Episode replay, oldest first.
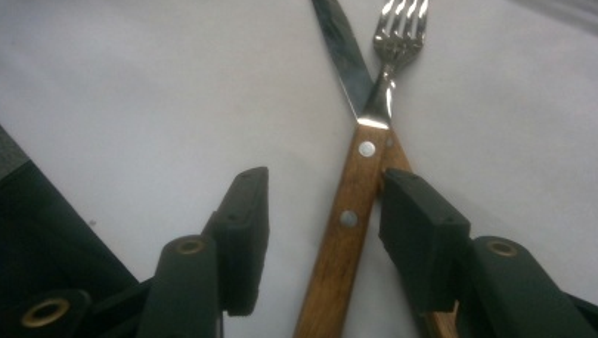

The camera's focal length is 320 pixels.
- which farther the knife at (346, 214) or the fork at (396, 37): fork
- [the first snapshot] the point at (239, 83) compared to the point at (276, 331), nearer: point at (276, 331)
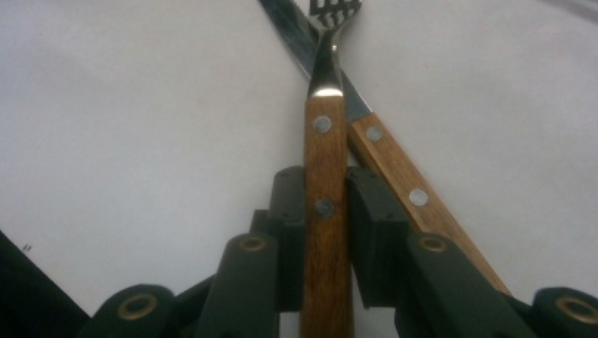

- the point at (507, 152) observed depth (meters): 0.125
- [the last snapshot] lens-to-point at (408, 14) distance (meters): 0.150
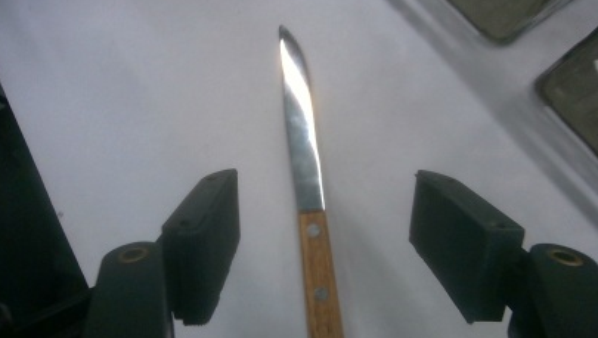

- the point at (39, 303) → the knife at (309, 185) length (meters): 0.146
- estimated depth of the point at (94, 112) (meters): 0.182
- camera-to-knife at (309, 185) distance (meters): 0.162
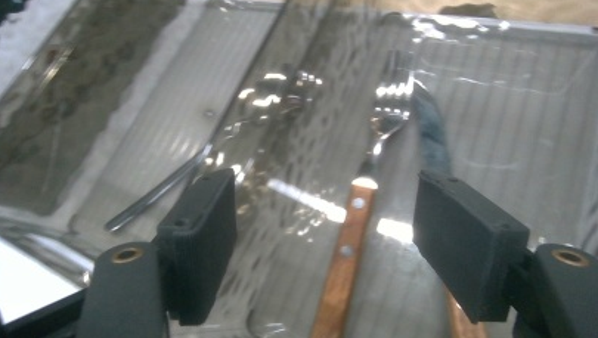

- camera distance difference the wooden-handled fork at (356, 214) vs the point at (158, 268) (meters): 0.122
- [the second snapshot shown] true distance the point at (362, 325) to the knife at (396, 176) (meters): 0.049
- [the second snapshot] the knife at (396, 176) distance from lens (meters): 0.098
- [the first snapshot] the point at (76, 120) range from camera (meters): 0.166
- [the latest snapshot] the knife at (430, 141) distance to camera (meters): 0.207
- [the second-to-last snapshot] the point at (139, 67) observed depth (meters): 0.187
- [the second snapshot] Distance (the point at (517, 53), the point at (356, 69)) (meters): 0.071
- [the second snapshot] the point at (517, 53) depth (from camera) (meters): 0.140
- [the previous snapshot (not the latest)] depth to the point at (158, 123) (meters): 0.177
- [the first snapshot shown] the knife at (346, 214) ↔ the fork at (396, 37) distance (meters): 0.100
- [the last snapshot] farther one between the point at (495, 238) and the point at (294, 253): point at (294, 253)
